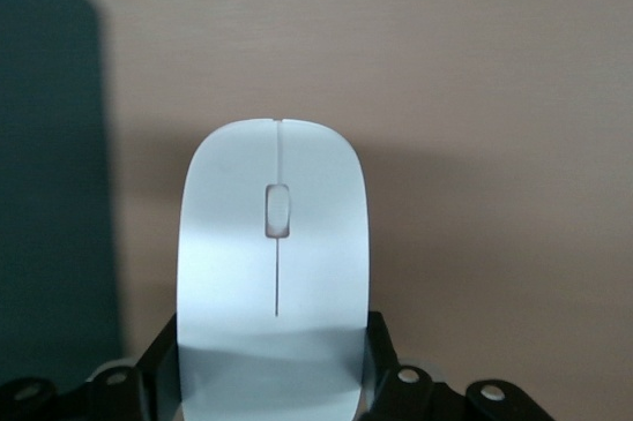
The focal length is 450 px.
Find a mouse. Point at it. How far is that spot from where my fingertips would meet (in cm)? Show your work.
Where the fingertips would meet: pixel (275, 334), depth ≈ 16.4 cm
Mouse: pixel (273, 243), depth ≈ 13.0 cm
Ahead = object depth - fingertip depth = 13.0 - 16.4 = -3.4 cm
Right of the fingertips ≈ 0.1 cm
Down from the fingertips ≈ -3.9 cm
Straight-line distance = √(ahead² + right² + down²) = √((-3.4)² + 0.1² + (-3.9)²) = 5.2 cm
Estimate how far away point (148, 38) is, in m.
0.191
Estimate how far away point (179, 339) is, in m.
0.136
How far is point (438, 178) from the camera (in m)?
0.211
